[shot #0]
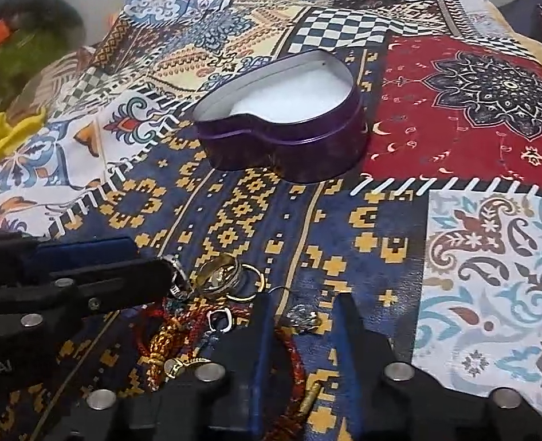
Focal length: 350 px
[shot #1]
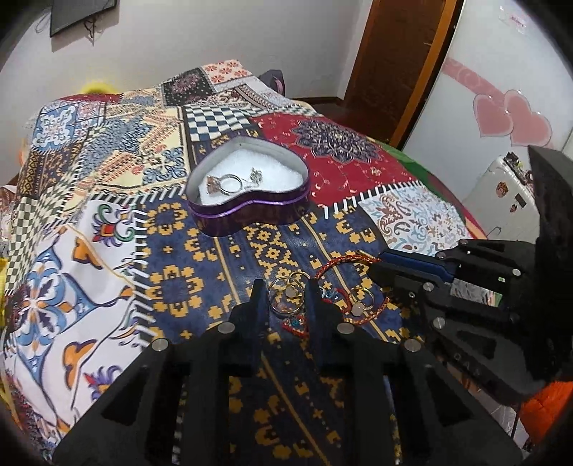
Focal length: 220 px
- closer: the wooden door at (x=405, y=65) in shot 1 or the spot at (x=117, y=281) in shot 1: The spot at (x=117, y=281) in shot 1
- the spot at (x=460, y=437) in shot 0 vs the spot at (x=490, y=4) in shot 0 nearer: The spot at (x=460, y=437) in shot 0
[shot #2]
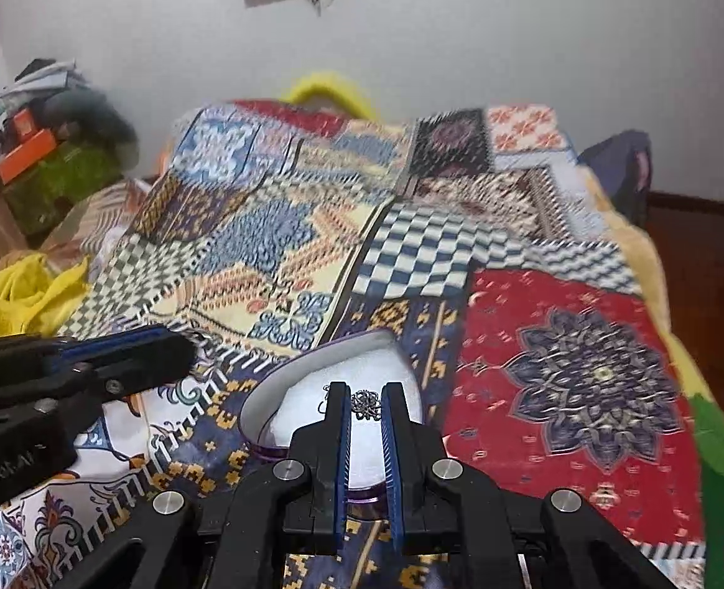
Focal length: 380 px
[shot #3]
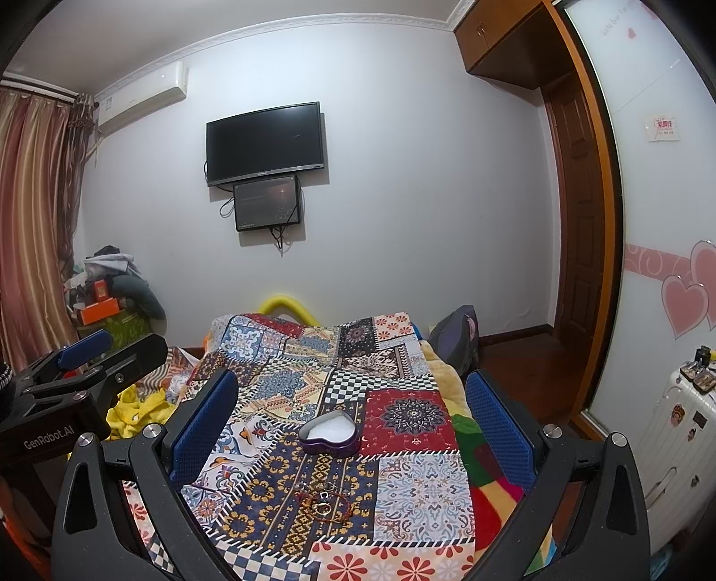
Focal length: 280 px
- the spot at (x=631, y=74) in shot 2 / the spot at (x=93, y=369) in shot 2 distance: 163 cm
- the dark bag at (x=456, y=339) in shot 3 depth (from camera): 152 cm
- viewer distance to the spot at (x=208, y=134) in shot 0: 19 cm
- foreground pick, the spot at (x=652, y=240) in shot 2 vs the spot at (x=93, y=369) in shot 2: The spot at (x=93, y=369) in shot 2
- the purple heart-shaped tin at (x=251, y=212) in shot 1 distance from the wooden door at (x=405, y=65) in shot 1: 178 cm
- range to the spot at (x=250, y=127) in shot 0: 18 cm
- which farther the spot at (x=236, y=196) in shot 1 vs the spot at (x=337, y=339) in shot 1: The spot at (x=236, y=196) in shot 1
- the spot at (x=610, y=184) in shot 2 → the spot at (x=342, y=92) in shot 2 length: 99 cm
